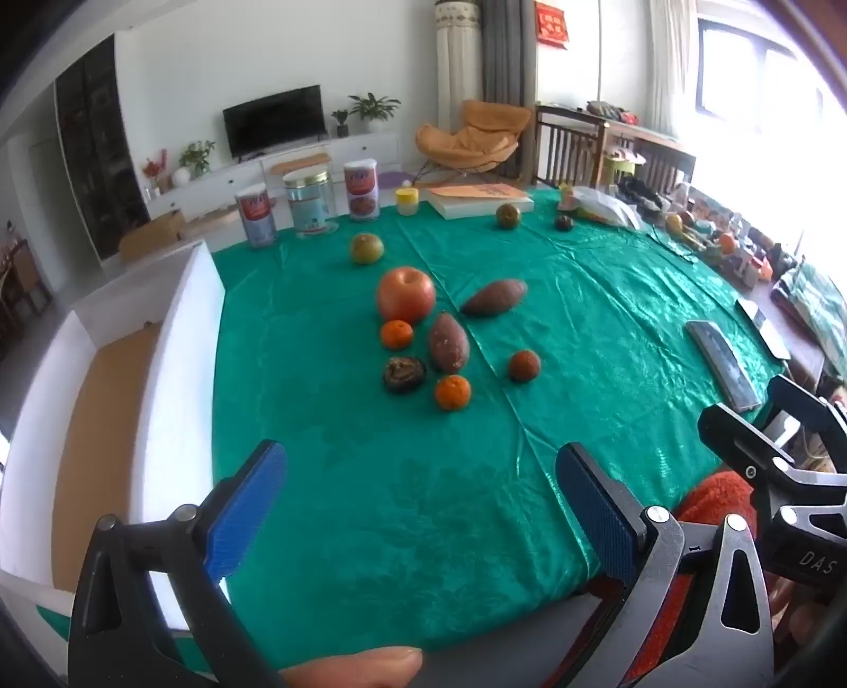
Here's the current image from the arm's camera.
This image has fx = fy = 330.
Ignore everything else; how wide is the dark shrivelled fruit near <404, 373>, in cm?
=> 4.0 cm.
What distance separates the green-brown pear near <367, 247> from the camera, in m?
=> 0.464 m.
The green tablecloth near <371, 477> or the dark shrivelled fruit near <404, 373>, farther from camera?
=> The dark shrivelled fruit.
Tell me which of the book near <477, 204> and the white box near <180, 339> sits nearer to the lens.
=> The white box.
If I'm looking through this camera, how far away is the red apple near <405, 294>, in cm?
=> 35.0 cm.
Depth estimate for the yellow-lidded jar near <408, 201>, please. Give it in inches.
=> 24.0 in.
